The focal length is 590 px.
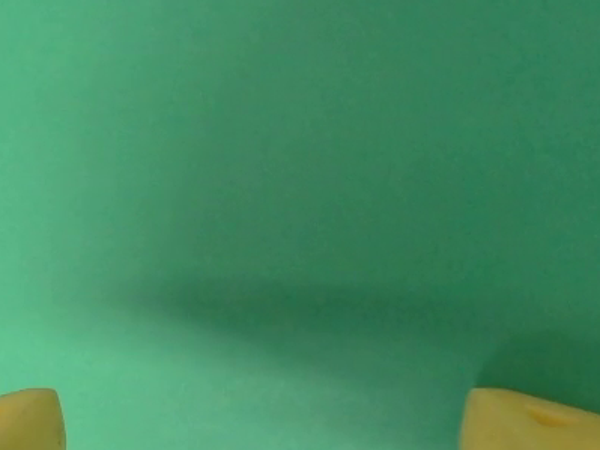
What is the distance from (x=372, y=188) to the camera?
9.3 cm

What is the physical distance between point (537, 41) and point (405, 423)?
6.2 cm

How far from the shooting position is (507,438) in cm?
8.1

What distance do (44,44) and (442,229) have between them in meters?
0.078

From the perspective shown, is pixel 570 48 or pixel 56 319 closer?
pixel 570 48

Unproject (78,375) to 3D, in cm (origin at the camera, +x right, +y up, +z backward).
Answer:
(-4.4, -3.0, -11.7)

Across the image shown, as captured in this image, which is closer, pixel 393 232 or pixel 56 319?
pixel 393 232

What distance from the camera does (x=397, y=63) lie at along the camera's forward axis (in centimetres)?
8.8

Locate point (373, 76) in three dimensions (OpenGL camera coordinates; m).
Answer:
(0.011, 0.023, -0.090)

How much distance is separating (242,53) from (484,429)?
0.068 meters

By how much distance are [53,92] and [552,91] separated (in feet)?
0.277

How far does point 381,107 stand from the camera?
0.090 meters

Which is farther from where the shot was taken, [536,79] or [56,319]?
[56,319]

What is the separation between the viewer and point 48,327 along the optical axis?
11.7 centimetres

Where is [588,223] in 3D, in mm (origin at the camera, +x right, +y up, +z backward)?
(41, 0, -86)

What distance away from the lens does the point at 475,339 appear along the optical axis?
0.306 ft

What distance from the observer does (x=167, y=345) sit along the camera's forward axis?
110mm

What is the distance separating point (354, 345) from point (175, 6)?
64 millimetres

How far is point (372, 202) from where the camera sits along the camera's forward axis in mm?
94

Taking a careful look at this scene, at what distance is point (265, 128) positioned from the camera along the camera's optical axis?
96 millimetres

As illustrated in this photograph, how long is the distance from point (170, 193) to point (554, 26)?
0.065 meters
